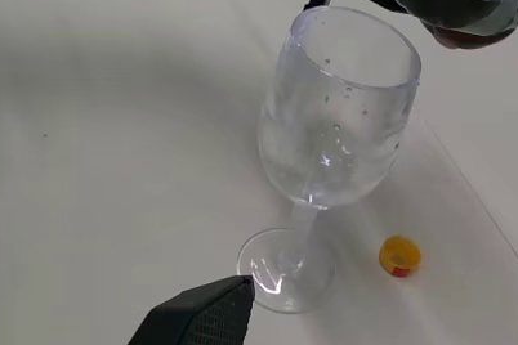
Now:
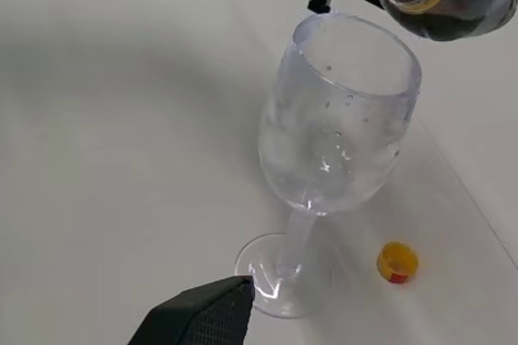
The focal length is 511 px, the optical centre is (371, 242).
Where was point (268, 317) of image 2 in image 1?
[270, 312]
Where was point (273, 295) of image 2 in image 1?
[276, 290]
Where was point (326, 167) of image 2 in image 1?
[326, 162]
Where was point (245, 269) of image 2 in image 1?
[247, 265]
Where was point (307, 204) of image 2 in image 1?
[308, 198]
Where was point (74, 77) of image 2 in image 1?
[73, 75]
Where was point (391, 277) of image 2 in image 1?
[393, 271]
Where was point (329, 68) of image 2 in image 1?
[327, 61]
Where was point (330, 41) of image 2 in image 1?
[329, 34]
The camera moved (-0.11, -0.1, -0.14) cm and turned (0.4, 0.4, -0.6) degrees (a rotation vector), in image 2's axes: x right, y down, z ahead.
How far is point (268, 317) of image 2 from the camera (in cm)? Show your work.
In image 1: (270, 312)
Lens distortion: small
With the camera's turn undone = (270, 312) rotated by (-0.4, -0.4, 0.6) degrees = (265, 315)
Parallax in x = 265 − 268 = -3 px, too small to triangulate
Depth ≈ 32.3 cm
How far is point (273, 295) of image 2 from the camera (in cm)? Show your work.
In image 1: (276, 290)
Lens distortion: small
With the camera's turn undone = (276, 290) rotated by (-0.4, -0.4, 0.6) degrees = (272, 293)
Parallax in y = 293 − 295 = -2 px, too small to triangulate
Depth ≈ 33.3 cm
